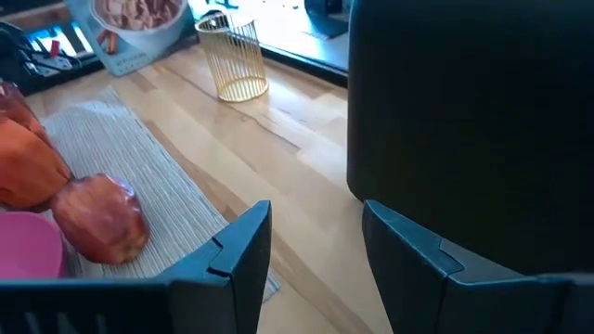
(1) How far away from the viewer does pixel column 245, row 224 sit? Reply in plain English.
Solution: Seen from the camera, pixel column 245, row 224 lies at a depth of 83 millimeters.
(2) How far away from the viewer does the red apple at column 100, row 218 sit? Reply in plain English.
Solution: Seen from the camera, the red apple at column 100, row 218 lies at a depth of 225 millimeters.
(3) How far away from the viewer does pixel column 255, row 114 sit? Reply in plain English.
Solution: Seen from the camera, pixel column 255, row 114 lies at a depth of 404 millimeters.
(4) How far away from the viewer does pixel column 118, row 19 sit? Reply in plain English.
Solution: Seen from the camera, pixel column 118, row 19 lies at a depth of 546 millimeters.
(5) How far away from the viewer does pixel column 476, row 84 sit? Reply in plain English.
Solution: Seen from the camera, pixel column 476, row 84 lies at a depth of 127 millimeters.
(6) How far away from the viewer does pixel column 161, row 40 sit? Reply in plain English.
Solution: Seen from the camera, pixel column 161, row 40 lies at a depth of 605 millimeters.
